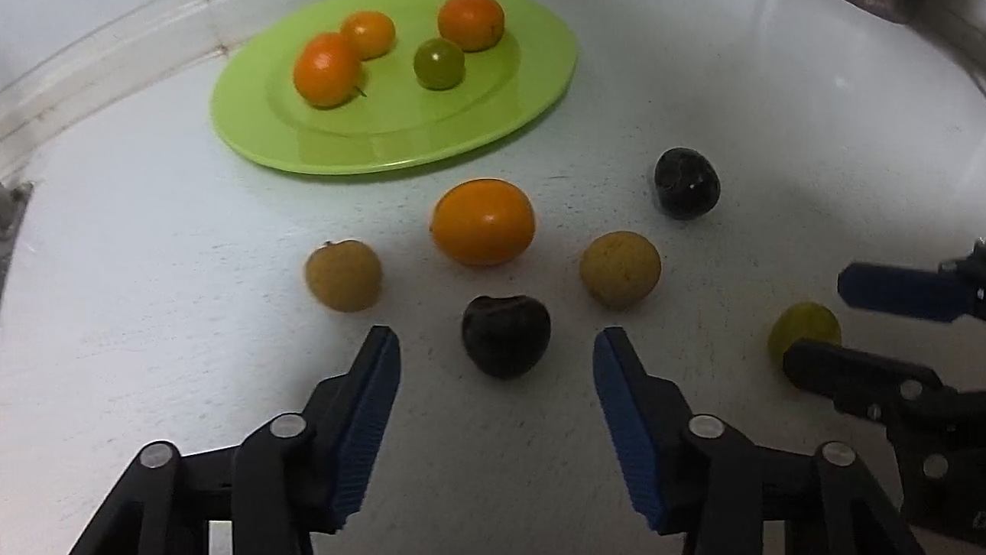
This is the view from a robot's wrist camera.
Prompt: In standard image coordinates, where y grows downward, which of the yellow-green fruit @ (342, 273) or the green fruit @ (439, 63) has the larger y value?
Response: the yellow-green fruit

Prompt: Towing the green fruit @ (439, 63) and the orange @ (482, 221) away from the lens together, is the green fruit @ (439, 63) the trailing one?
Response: no

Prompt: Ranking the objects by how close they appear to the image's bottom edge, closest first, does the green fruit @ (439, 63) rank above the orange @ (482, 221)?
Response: no

